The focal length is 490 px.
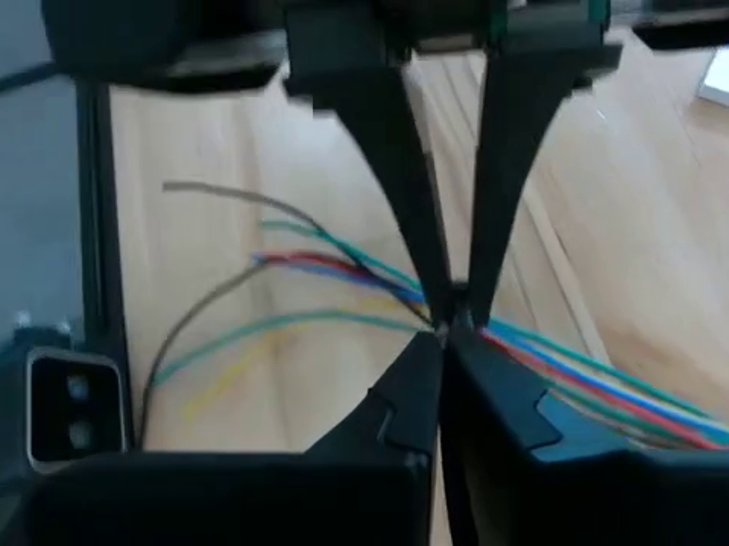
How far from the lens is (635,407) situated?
17.6 cm

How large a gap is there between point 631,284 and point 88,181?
273mm

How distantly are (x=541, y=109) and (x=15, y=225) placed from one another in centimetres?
27.9

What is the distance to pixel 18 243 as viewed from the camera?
0.889 feet

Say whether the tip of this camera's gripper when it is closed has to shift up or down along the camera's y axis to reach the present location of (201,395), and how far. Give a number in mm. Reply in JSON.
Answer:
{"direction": "down", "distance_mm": 34}

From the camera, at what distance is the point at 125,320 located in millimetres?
241

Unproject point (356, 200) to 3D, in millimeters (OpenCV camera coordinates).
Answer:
(-3, -34, 235)

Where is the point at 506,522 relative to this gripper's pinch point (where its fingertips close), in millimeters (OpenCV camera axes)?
(-2, 15, -44)

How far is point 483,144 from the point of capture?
11.4cm

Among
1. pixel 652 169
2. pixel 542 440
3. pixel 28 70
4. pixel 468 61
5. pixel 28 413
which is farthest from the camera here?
pixel 28 70

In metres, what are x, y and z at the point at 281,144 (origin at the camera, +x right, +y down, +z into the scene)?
(-0.041, -0.065, 0.255)

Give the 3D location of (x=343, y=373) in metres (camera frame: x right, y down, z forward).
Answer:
(-0.008, 0.042, 0.208)

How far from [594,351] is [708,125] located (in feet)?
0.387

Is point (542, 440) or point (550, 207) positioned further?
point (550, 207)

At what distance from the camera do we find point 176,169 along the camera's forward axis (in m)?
0.265

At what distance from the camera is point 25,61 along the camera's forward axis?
0.320m

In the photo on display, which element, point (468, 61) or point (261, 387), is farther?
point (468, 61)

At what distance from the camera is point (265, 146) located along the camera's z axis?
25.7cm

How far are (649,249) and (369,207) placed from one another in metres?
0.123

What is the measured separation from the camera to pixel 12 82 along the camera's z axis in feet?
1.034

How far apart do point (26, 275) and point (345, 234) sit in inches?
6.50

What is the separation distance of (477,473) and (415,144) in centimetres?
7.5

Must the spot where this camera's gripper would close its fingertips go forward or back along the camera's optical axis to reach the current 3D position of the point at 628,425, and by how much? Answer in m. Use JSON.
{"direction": "forward", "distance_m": 0.067}

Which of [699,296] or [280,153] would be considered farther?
[280,153]

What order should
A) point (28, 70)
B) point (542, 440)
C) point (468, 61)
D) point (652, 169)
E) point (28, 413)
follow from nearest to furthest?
point (542, 440)
point (28, 413)
point (652, 169)
point (468, 61)
point (28, 70)

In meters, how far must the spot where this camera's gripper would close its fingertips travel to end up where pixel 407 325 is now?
0.101

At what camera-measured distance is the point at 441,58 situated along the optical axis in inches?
9.89
